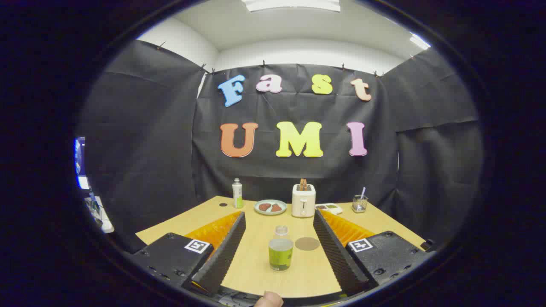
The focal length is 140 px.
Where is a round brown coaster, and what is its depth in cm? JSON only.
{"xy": [308, 243], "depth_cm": 41.2}
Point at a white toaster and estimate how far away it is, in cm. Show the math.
Pixel: (302, 196)
Endpoints: (291, 200), (315, 200)
Span in pixels = 315 − 291 = 24 px
Real span ≈ 12.4 cm
Depth = focal length × real span ÷ span in pixels = 140 × 12.4 ÷ 24 = 72.3 cm
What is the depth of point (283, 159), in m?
0.98
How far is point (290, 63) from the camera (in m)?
1.03
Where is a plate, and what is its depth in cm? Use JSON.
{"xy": [271, 201], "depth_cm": 85.8}
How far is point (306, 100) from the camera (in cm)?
102.0
